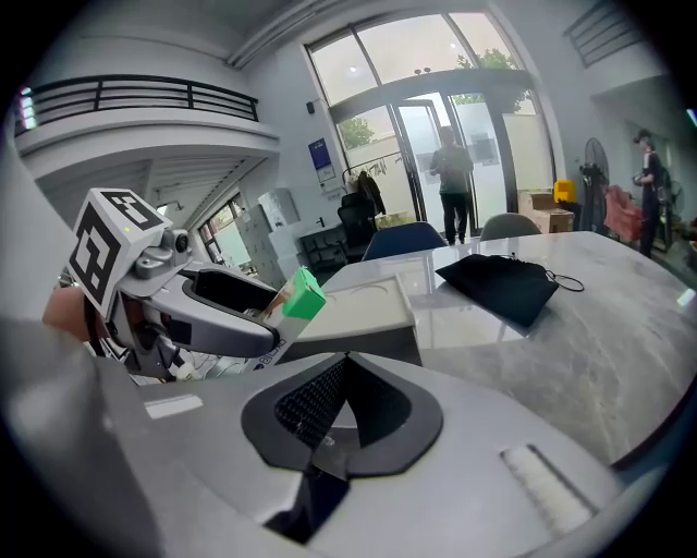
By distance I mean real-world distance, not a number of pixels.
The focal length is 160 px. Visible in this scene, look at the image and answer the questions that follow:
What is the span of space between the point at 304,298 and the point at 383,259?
567 mm

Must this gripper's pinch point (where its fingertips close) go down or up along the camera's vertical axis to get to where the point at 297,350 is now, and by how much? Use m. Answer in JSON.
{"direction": "down", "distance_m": 0.074}

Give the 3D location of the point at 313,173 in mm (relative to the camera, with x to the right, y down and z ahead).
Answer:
(-558, -1593, 2382)

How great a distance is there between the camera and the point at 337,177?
2293mm

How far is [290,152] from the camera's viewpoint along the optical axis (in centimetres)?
231.8

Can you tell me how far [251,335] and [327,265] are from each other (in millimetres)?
2724

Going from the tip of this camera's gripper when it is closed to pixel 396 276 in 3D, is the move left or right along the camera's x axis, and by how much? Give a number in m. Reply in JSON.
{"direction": "right", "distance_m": 0.104}

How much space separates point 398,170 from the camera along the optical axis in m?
2.146

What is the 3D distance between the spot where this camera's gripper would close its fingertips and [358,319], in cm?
14.8

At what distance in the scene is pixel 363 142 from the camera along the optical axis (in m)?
2.141

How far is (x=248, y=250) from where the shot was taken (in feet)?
10.341

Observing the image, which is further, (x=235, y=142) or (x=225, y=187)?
(x=225, y=187)

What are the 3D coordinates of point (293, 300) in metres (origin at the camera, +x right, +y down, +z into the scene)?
(-0.043, 0.021, 0.126)

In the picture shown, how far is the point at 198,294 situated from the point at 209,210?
17.430 feet

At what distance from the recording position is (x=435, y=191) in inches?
84.70

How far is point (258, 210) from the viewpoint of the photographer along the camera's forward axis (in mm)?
2664

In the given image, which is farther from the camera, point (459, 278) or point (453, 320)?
point (459, 278)

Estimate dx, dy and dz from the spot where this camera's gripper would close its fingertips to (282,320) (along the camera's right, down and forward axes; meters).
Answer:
(-0.043, -0.017, 0.013)

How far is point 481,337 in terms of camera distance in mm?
209

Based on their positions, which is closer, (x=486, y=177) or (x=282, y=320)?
(x=282, y=320)

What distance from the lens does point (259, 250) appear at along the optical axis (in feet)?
9.988

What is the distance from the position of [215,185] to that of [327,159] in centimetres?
285.1

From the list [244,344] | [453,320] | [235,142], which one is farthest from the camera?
[235,142]

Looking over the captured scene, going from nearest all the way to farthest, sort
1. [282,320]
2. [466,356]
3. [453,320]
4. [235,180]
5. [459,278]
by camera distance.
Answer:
[282,320] < [466,356] < [453,320] < [459,278] < [235,180]

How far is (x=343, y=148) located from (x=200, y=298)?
9.580ft

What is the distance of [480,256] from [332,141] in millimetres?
2619

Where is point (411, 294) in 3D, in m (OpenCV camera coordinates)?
(0.151, 0.051, 0.381)
